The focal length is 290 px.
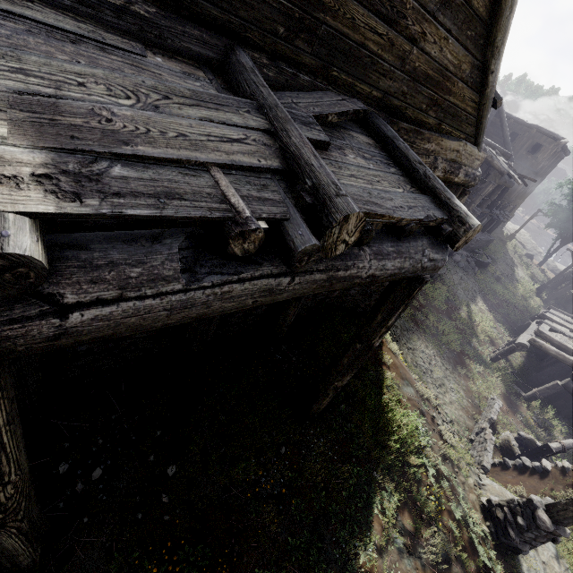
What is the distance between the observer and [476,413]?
40.5ft

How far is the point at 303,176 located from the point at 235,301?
1096 mm

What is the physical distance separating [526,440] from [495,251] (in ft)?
76.5

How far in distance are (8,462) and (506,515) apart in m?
8.26

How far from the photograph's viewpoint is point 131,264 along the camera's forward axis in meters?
1.51

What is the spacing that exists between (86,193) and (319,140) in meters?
2.06

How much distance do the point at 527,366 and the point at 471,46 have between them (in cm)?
2012

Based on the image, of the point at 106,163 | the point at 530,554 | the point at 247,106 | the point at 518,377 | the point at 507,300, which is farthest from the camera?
the point at 507,300

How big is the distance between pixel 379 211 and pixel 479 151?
601 centimetres

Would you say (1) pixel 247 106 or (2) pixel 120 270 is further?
(1) pixel 247 106

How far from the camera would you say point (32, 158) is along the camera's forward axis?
52.0 inches

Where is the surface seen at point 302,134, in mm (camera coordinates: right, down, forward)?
(130, -1261, 2381)

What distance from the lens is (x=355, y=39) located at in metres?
3.43

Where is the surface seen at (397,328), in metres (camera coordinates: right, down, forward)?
(5.25, 1.96, 13.48)

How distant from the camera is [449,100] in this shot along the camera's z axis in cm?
497

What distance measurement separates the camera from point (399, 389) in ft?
26.0

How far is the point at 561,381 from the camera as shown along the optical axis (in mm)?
14148

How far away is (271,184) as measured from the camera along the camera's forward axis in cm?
213

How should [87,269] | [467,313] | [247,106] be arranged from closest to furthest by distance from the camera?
1. [87,269]
2. [247,106]
3. [467,313]

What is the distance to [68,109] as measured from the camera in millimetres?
1560

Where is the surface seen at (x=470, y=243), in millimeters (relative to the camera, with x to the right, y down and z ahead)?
(15392, -3633, 23969)

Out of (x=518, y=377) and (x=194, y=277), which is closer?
(x=194, y=277)
